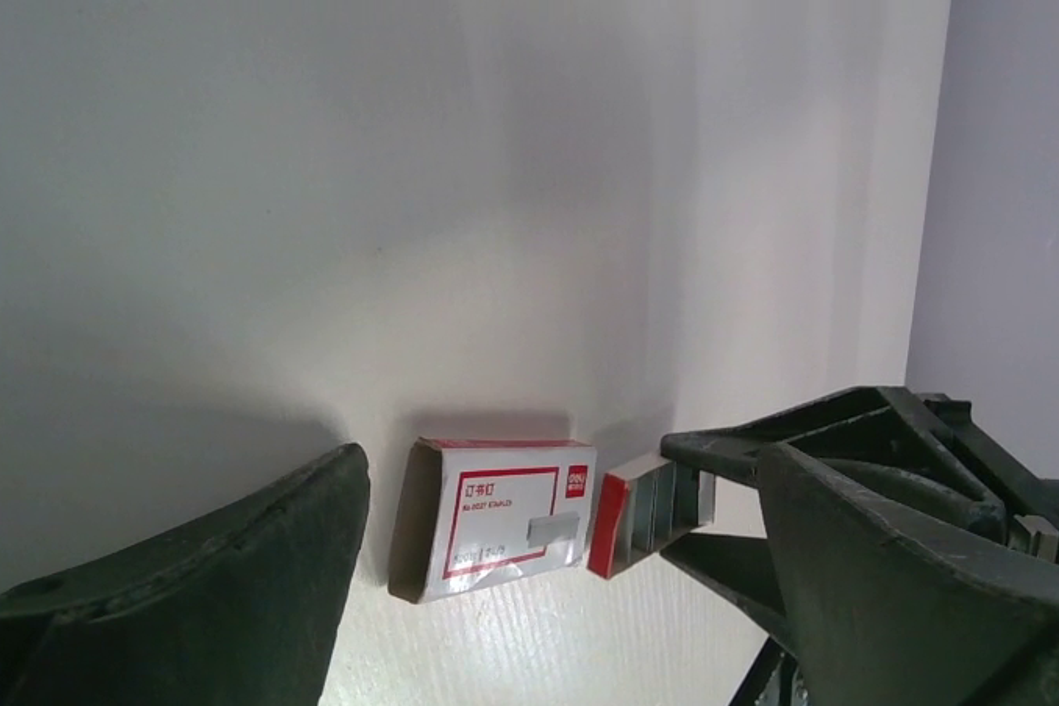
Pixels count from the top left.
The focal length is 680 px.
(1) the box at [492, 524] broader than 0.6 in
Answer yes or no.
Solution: yes
